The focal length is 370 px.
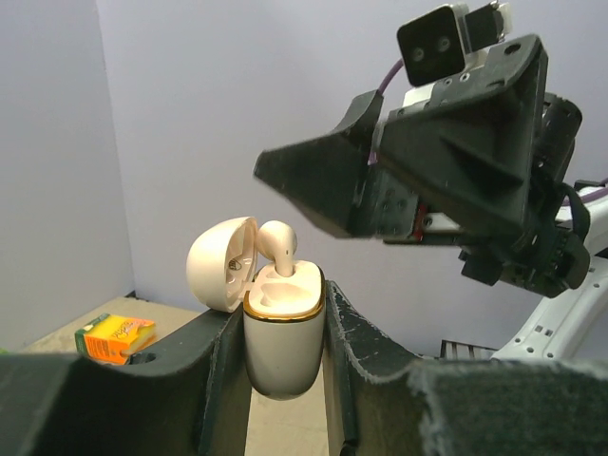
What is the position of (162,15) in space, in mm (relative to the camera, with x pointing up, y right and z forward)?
(416, -284, 707)

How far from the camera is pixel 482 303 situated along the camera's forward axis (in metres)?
0.668

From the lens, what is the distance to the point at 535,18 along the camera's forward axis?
539mm

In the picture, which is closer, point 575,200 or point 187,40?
point 575,200

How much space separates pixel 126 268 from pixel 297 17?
0.677m

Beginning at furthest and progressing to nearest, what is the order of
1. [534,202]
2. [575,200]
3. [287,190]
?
[575,200], [534,202], [287,190]

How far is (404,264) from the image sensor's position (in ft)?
2.269

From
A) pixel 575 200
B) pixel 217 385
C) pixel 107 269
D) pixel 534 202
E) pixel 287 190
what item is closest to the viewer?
pixel 217 385

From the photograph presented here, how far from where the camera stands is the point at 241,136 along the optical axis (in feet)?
2.381

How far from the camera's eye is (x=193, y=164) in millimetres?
778

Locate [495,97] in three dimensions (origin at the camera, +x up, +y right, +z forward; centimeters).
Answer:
(6.1, 8.4, 16.7)

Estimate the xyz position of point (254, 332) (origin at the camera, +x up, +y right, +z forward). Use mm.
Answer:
(-29, -16, 107)

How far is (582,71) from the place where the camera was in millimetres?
542

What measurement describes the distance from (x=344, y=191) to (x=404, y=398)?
0.183m

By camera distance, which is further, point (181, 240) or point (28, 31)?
point (181, 240)

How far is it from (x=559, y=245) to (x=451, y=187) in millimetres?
181

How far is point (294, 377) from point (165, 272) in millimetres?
847

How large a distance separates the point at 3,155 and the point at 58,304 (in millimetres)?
299

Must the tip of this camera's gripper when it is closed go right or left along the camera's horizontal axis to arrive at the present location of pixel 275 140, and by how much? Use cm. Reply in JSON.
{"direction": "left", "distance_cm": 5.7}

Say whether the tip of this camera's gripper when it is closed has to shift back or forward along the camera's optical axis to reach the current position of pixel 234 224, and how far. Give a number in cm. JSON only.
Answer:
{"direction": "back", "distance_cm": 3.4}

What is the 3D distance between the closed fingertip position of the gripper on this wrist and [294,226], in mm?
594

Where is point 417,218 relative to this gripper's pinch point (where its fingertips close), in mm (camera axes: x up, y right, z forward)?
(31, 66, 52)

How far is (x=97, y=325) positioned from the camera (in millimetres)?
665

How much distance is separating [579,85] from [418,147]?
1.899 feet

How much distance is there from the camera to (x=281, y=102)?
26.85 inches

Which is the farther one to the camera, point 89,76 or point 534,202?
point 89,76

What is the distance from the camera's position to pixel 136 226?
87.3 cm
